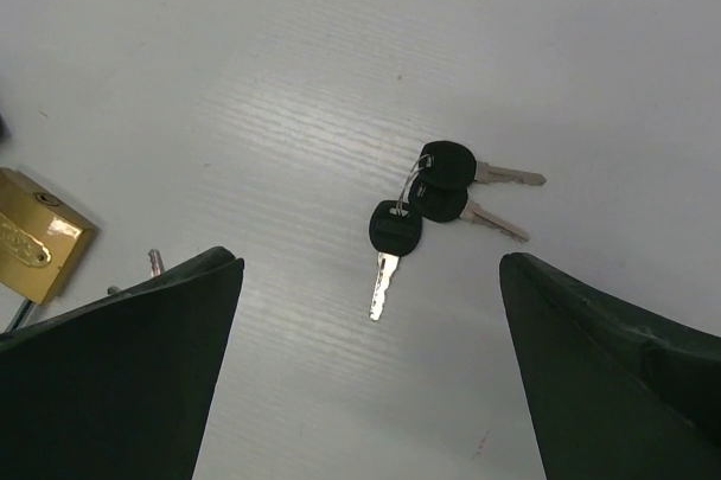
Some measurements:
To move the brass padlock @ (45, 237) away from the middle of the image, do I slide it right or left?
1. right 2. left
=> 2. left
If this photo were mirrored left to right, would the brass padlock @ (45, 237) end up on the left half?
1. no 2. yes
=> 1. no
